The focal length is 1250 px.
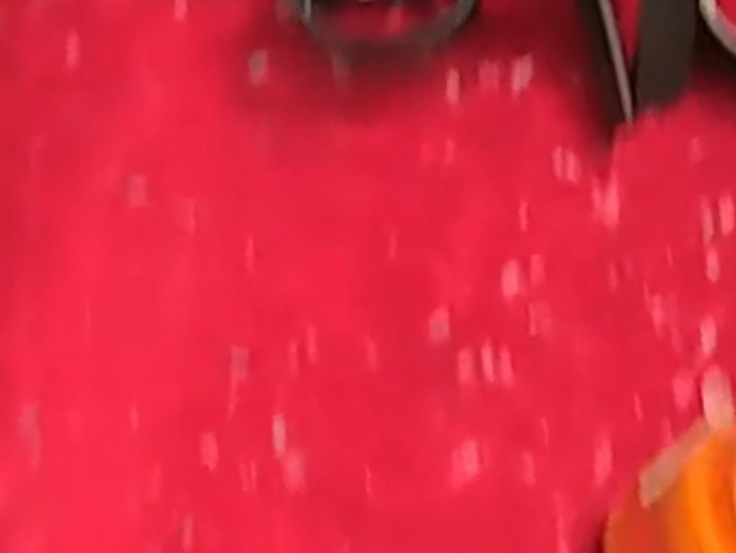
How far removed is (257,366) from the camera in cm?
39.7

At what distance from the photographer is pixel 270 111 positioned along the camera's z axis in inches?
17.06

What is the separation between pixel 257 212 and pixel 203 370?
5.7cm

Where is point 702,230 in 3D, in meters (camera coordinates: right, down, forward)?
(0.111, -0.015, 0.411)

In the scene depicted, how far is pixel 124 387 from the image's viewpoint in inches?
15.59

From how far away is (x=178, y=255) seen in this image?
16.25 inches

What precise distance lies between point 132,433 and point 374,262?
0.093 m

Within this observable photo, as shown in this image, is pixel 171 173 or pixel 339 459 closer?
pixel 339 459

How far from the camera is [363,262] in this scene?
0.410 m

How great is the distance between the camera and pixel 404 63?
442 mm

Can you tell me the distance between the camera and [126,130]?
431 millimetres

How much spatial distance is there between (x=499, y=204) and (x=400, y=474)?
0.097m

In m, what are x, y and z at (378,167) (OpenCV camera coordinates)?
(0.004, -0.037, 0.425)

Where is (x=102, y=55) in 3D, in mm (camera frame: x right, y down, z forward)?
(-95, -79, 445)

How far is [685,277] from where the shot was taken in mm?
406

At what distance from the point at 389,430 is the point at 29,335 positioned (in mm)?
120

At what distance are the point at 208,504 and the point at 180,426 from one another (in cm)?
2.6

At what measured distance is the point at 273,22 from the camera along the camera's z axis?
1.470ft

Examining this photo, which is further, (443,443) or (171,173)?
(171,173)

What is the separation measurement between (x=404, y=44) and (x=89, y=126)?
11.4 cm

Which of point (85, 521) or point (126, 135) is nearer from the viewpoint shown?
point (85, 521)
